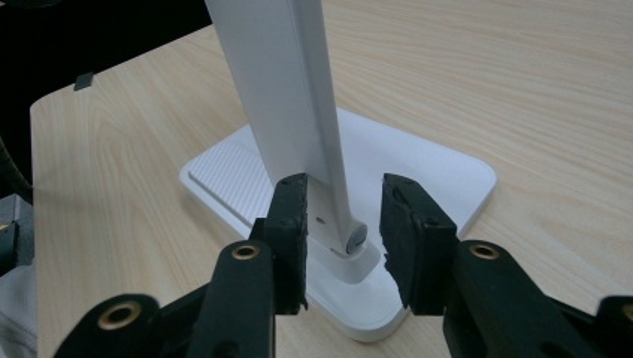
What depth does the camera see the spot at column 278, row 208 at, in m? Around 0.082 m.
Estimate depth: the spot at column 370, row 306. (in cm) Around 13.2 cm.
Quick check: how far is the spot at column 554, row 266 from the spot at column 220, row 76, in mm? Around 335 mm.
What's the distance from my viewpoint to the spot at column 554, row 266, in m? Around 0.149 m.
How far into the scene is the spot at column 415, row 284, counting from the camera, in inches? Around 3.1 in.
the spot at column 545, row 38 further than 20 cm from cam Yes.
